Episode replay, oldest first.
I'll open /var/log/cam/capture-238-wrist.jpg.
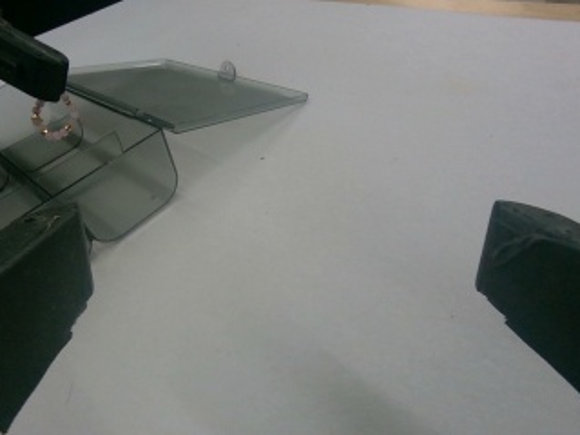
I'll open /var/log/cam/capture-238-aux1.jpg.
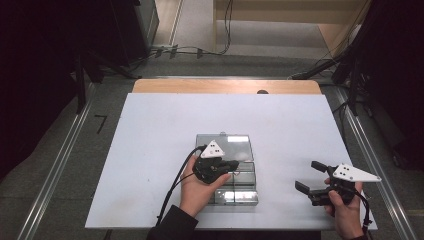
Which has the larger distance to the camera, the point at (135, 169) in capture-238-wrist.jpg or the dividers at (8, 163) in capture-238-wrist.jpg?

The dividers at (8, 163) in capture-238-wrist.jpg.

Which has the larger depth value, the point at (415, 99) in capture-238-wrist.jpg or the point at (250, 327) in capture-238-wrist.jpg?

The point at (415, 99) in capture-238-wrist.jpg.

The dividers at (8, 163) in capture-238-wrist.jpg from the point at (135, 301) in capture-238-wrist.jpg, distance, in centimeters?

Around 17.4 centimetres.

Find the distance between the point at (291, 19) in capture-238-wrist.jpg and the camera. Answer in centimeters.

Around 43.8 centimetres.

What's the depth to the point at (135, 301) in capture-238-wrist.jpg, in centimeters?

Around 17.8 centimetres.

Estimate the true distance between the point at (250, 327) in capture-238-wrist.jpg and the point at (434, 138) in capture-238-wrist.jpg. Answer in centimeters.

Around 16.2 centimetres.

